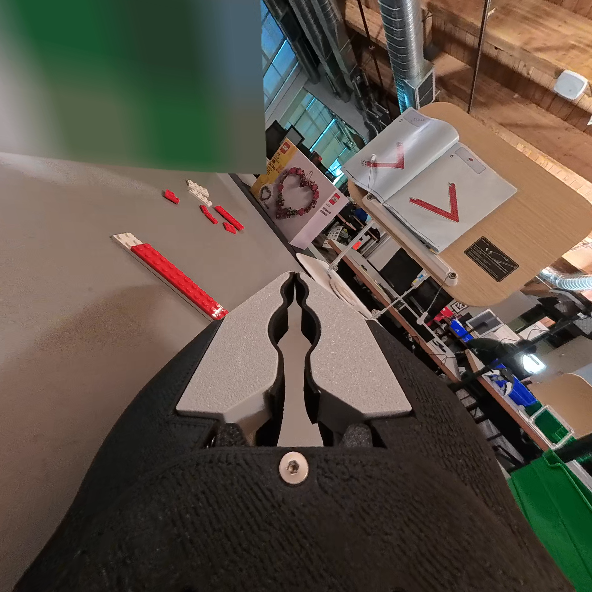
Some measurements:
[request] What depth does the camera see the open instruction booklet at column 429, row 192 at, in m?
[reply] about 0.419 meters
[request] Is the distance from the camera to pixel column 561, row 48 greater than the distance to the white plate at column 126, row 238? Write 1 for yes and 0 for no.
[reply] 1
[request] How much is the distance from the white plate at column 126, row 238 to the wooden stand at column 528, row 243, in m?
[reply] about 0.536 meters
